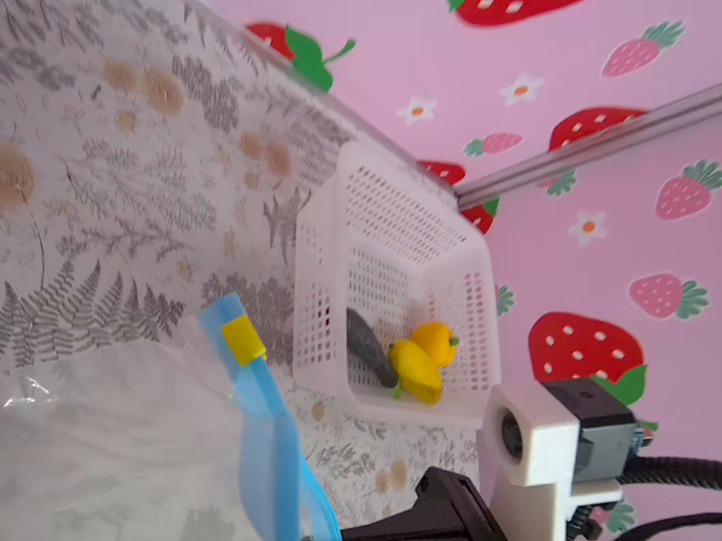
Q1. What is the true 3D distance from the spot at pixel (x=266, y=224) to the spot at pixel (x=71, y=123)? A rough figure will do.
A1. That's roughly 8 inches.

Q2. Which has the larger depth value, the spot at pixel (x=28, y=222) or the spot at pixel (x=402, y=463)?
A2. The spot at pixel (x=402, y=463) is deeper.

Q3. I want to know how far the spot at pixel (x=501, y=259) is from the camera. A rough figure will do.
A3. Depth: 36 inches.

